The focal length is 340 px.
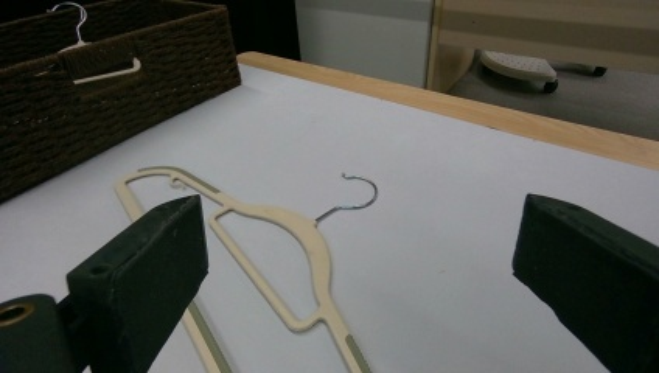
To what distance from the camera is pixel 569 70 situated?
5.865 feet

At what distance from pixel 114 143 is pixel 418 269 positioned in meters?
0.41

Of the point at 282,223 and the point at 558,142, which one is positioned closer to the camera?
the point at 282,223

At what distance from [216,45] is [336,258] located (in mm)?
388

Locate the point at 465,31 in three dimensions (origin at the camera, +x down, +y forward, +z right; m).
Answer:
(-0.613, 1.333, 0.542)

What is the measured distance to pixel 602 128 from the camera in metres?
1.38

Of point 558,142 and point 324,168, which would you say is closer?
point 324,168

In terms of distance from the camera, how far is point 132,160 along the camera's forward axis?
1.358ft

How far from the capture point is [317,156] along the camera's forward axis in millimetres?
390

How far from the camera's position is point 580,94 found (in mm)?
1601

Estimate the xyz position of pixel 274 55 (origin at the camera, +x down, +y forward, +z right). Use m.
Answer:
(-0.639, 1.644, -0.266)

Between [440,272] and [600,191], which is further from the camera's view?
[600,191]

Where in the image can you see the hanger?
(311, 249)

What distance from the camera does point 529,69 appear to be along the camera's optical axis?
1.62 meters

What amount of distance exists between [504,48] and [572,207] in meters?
1.45

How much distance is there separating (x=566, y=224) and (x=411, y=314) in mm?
181

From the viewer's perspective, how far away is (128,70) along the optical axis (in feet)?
1.40

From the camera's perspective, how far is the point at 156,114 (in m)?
0.47
